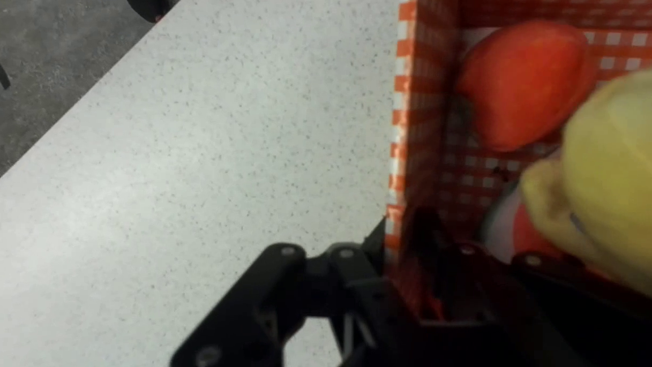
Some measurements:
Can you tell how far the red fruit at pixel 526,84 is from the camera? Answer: ~16.7 cm
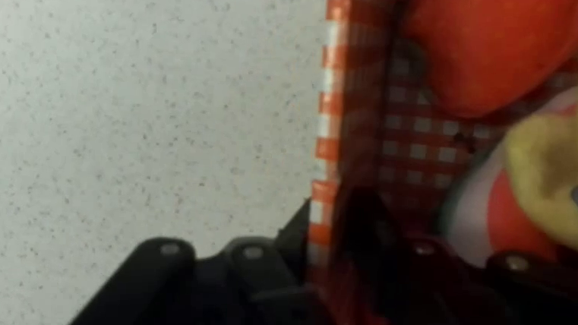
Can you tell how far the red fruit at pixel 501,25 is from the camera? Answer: ~17.3 cm
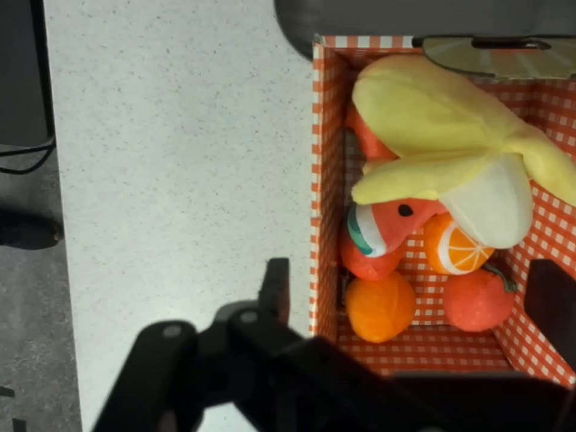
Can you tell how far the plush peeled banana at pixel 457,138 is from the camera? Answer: ~19.9 cm
